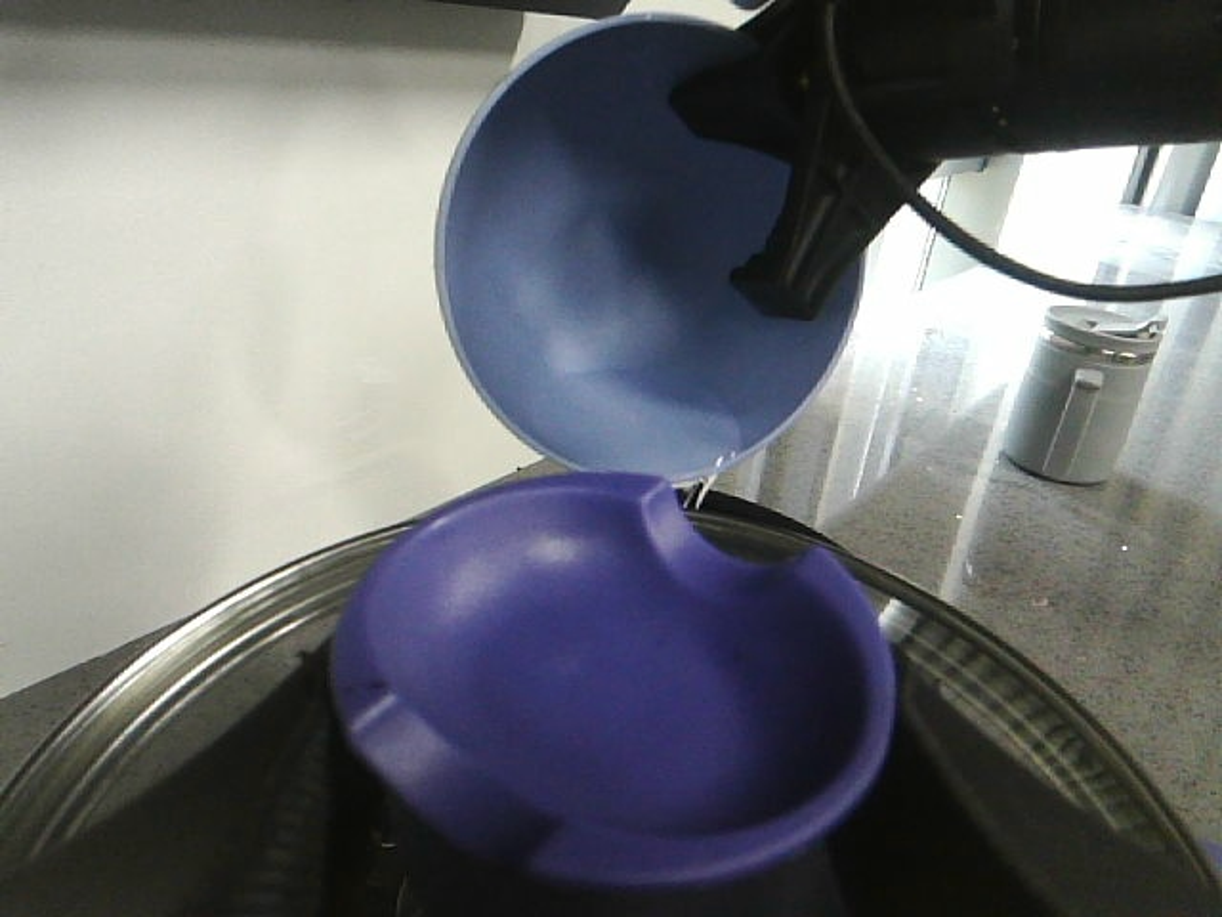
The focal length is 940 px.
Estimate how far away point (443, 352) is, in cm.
56.2
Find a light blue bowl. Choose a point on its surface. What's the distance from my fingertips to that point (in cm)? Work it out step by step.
Where the fingertips would meet: pixel (608, 688), depth ≈ 11.6 cm
Light blue bowl: pixel (596, 228), depth ≈ 34.6 cm
Forward = object depth - fingertip depth = 34.6 - 11.6 = 23.0 cm
Right of the fingertips ≈ -0.5 cm
Down from the fingertips ≈ -10.4 cm
Straight-line distance = sqrt(forward^2 + right^2 + down^2) = sqrt(23.0^2 + (-0.5)^2 + (-10.4)^2) = 25.2 cm
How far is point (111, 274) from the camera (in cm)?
38.9
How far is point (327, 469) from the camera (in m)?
0.520
